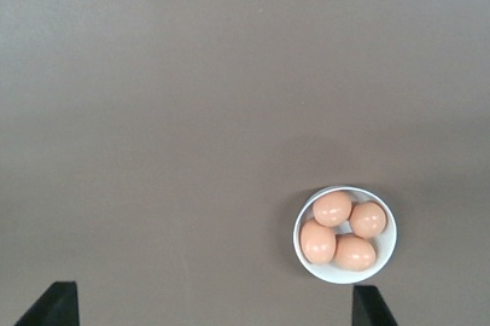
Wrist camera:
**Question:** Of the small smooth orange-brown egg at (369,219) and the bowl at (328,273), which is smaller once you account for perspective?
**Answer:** small smooth orange-brown egg

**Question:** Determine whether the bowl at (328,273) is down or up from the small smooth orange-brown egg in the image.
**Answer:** down

